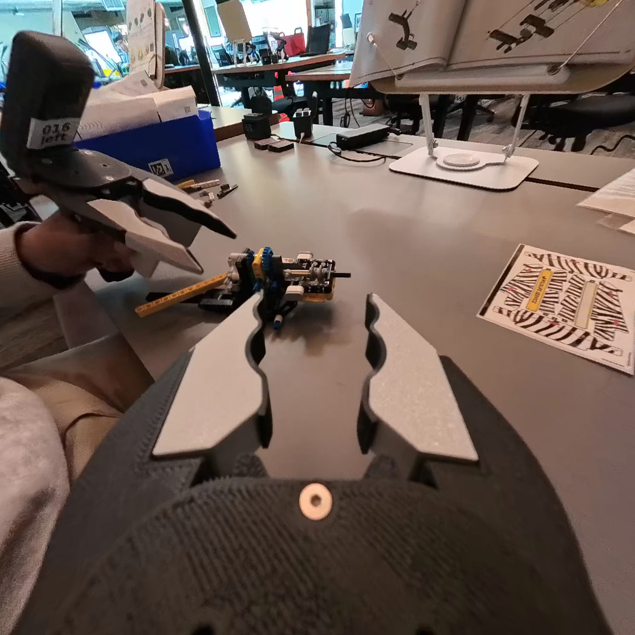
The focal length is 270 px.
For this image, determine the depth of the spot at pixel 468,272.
28.7 centimeters
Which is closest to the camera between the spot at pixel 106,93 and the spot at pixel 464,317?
The spot at pixel 464,317
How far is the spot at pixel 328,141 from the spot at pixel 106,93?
47.0 centimeters
